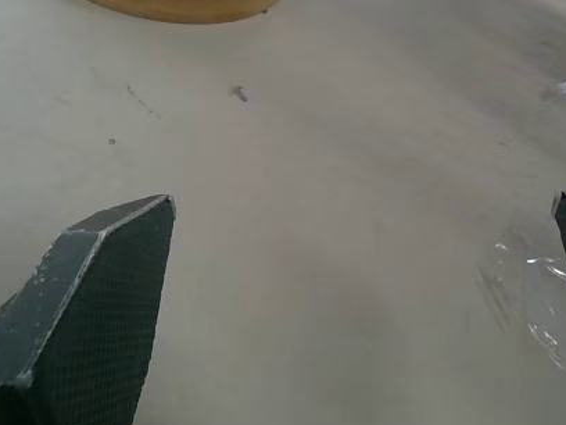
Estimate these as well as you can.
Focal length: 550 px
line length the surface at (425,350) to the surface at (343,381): 27 mm
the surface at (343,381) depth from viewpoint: 137 mm
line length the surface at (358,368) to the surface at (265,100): 104 mm
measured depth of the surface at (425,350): 149 mm
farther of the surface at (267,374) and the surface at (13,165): the surface at (13,165)
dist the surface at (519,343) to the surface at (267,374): 78 mm
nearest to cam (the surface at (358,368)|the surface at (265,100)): the surface at (358,368)
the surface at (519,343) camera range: 158 mm
